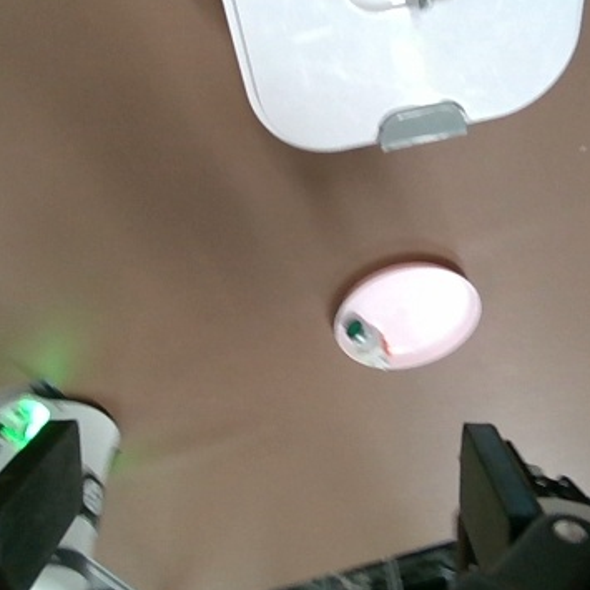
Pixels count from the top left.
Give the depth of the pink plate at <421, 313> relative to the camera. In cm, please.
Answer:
81.8 cm
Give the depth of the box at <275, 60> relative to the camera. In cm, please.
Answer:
42.8 cm
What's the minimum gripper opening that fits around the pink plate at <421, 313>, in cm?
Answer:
18.7 cm
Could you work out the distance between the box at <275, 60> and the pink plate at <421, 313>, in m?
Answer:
0.480 m
